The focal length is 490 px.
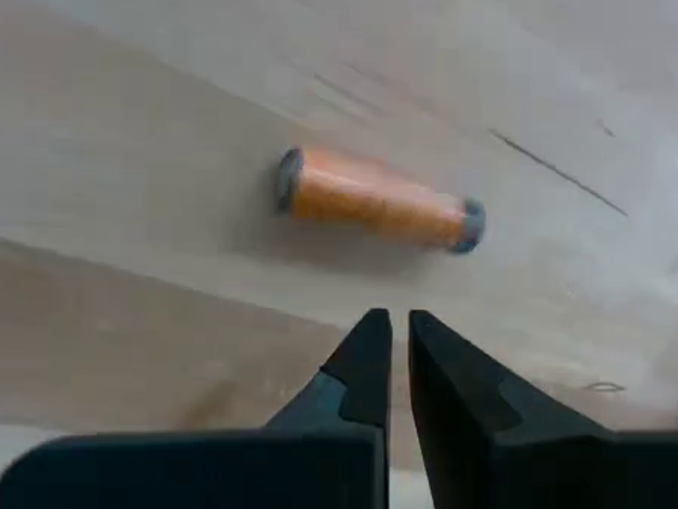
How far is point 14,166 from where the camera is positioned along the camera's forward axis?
97 mm

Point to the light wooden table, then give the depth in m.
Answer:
(59, 142), 0.098 m

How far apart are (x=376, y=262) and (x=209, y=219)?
45 mm

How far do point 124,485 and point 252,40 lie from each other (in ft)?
0.29

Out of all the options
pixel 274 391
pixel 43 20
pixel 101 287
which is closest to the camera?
pixel 43 20

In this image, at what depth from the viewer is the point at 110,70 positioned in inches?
3.78

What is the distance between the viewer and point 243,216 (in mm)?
116

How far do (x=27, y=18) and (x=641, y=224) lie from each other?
0.18 m

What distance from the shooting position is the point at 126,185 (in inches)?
4.14

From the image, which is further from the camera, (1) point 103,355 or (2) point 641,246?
(2) point 641,246

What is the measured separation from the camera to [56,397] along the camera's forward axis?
11.9cm

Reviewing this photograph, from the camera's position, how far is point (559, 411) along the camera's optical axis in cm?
6.2

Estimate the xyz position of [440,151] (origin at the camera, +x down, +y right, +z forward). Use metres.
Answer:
(-0.027, 0.026, 0.126)

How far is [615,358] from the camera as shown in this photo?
0.19m

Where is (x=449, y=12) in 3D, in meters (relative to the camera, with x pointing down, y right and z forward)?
(-0.056, 0.026, 0.112)

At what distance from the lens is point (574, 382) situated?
183 mm

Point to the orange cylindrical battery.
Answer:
[378, 198]

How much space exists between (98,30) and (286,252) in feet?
0.20

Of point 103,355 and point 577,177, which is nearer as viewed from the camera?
point 103,355
